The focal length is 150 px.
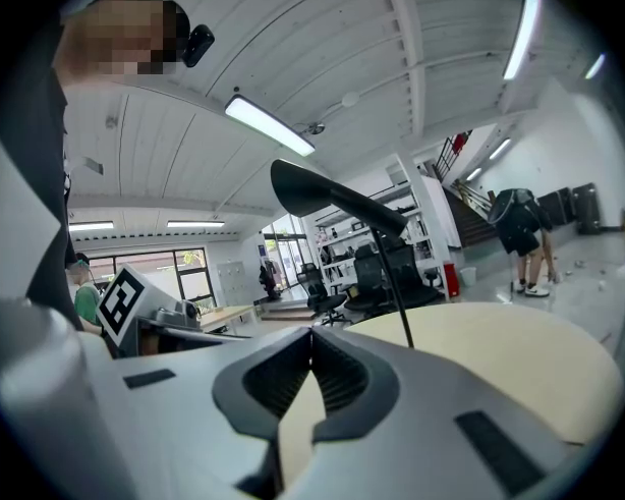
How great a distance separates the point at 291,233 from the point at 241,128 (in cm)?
462.9

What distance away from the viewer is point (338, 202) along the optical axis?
279mm

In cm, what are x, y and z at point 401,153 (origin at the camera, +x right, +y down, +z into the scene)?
(159.6, -175.0, 224.5)

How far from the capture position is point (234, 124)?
120.8cm

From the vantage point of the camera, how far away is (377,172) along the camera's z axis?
23.383ft

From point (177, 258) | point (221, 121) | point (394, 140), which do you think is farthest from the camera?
point (177, 258)

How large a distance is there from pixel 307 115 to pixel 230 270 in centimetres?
413.9

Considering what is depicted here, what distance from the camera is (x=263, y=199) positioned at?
131.04 inches

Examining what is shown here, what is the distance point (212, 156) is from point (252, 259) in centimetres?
400.4

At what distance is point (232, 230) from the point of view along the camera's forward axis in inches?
181.87

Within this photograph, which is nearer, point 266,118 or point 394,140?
point 266,118

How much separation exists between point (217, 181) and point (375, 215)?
2.823 metres

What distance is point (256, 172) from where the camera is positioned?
233.5 centimetres

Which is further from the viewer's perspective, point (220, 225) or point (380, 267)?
point (220, 225)

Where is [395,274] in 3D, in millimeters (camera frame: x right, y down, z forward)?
(1097, 322, 1852)

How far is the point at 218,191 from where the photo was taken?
2475 mm

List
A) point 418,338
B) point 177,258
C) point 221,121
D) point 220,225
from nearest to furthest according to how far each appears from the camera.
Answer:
point 418,338 < point 221,121 < point 220,225 < point 177,258

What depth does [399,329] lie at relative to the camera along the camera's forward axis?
557 millimetres

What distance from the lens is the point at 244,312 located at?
2182mm

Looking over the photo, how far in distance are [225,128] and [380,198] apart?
91.78 inches

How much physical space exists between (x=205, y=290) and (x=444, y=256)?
5819 mm

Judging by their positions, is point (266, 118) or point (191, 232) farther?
point (191, 232)

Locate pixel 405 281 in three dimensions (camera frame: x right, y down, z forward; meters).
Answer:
(1.207, 0.407, 1.770)
